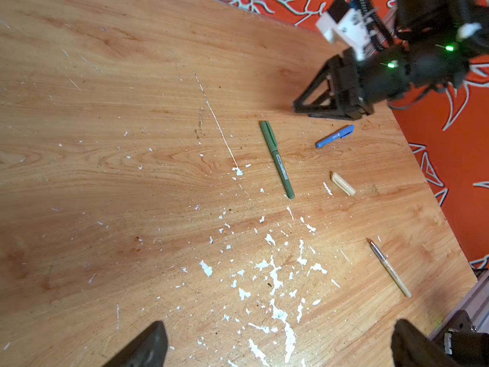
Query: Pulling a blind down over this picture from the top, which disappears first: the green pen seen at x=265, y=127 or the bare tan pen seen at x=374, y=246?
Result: the green pen
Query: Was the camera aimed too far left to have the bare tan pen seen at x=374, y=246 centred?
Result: yes
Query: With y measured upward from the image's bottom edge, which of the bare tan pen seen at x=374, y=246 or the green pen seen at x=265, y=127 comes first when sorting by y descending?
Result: the green pen
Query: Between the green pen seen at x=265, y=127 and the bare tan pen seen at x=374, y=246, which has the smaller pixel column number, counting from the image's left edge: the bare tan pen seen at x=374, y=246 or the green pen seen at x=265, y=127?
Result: the green pen
